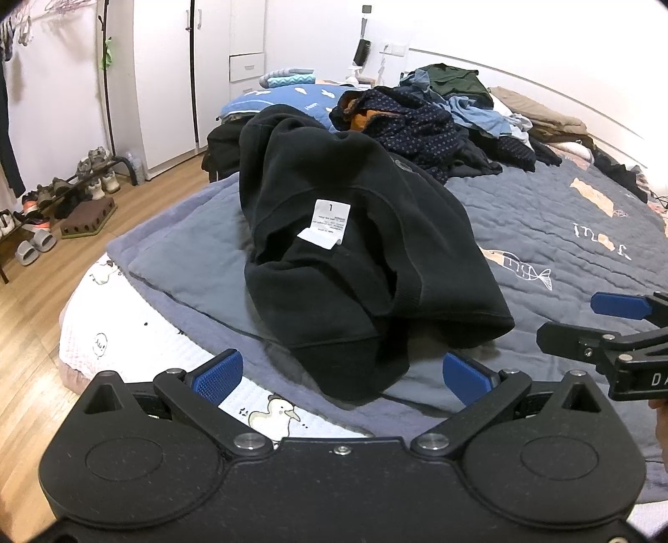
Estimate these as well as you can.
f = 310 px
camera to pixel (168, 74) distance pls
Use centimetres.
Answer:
About 146.1 cm.
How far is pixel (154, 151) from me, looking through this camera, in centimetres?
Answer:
Looks like 166.7 cm.
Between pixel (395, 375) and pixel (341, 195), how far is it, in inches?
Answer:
Just about 6.5 in.
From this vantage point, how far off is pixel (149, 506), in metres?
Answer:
Looks like 0.035 m.
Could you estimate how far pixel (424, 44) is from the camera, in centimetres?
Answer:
Its depth is about 150.6 cm.
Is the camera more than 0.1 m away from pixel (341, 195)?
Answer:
yes
